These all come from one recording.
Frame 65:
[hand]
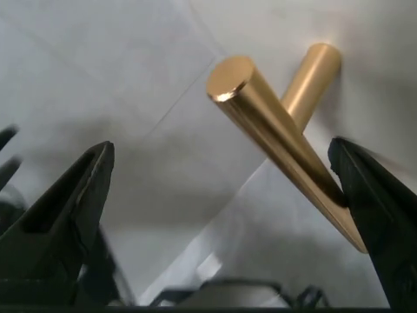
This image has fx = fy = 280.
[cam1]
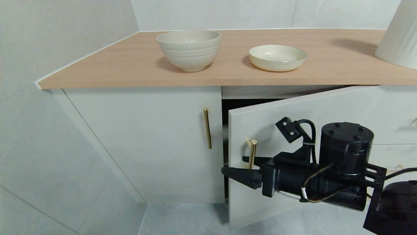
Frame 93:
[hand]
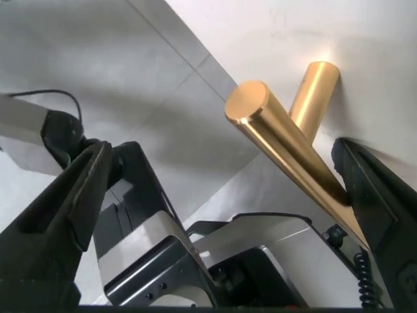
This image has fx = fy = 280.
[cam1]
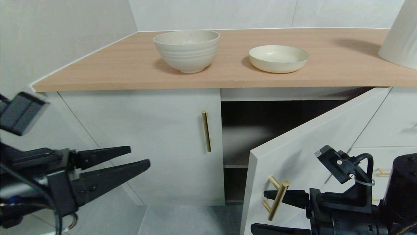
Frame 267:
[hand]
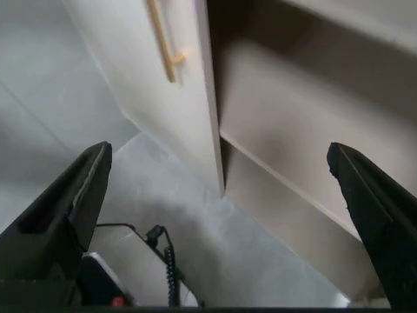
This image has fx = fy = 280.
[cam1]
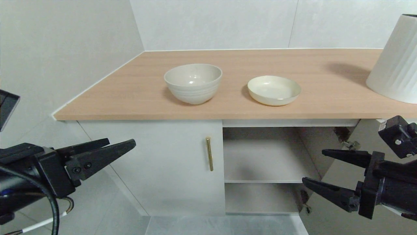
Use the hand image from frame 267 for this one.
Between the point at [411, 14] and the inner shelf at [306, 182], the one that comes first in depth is the point at [411, 14].
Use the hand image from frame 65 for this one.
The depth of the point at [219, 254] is 33.1 in.
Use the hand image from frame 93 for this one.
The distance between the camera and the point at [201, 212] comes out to 38.8 in.
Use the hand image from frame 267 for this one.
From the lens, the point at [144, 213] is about 34.6 in away.
